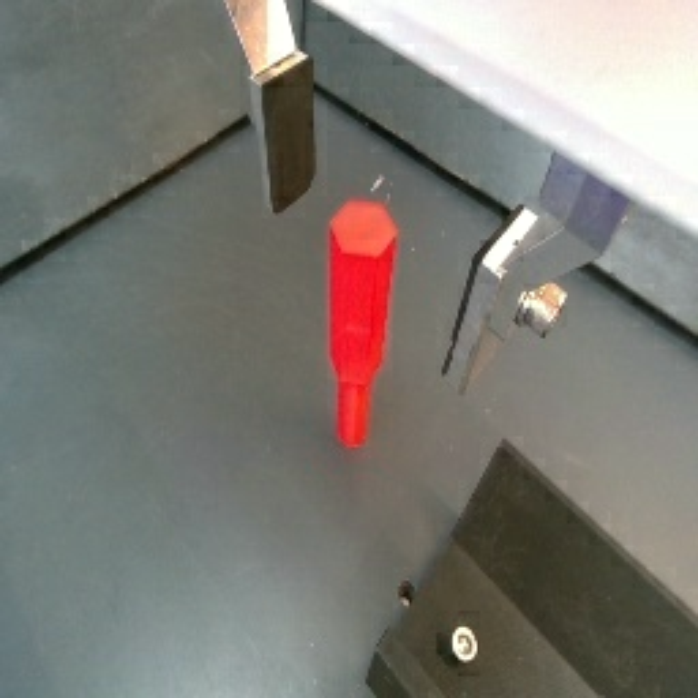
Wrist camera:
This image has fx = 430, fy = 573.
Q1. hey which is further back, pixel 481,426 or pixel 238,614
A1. pixel 481,426

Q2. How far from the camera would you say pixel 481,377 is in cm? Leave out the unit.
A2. 23.8

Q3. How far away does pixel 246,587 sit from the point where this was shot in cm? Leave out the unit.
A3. 18.3

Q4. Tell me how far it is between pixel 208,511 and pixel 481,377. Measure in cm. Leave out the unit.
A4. 15.2

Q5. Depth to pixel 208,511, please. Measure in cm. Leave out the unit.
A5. 19.9

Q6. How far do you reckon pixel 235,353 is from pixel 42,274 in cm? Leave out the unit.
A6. 13.8

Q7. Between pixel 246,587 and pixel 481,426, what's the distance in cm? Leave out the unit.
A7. 13.0

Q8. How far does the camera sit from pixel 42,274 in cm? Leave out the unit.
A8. 26.9

